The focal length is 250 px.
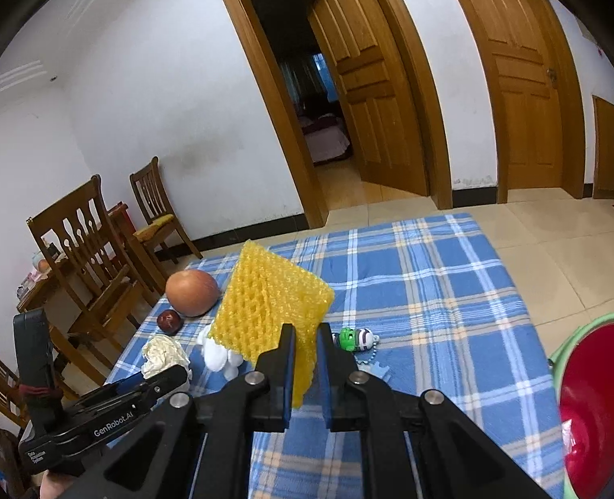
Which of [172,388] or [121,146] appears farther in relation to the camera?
[121,146]

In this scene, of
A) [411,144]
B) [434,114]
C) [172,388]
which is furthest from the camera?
[411,144]

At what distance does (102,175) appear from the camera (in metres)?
1.69

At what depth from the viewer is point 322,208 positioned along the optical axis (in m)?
1.72

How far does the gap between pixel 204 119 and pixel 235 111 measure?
23.7 cm

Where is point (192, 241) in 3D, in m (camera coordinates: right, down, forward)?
(-0.991, -0.082, 1.971)

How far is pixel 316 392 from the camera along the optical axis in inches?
7.15

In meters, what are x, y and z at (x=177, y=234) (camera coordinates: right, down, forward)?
(-1.105, -0.147, 1.907)

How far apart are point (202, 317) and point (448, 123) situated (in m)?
1.50

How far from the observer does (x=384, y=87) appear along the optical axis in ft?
4.55

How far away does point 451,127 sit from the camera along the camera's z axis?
1.12 m

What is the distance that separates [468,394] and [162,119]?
6.560 ft

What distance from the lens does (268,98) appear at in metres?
1.24

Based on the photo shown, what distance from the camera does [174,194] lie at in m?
1.72

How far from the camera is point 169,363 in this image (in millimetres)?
178

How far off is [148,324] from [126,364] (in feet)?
0.28

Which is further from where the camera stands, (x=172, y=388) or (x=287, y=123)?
(x=287, y=123)

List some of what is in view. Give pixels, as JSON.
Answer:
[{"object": "yellow foam fruit net", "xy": [272, 306]}]
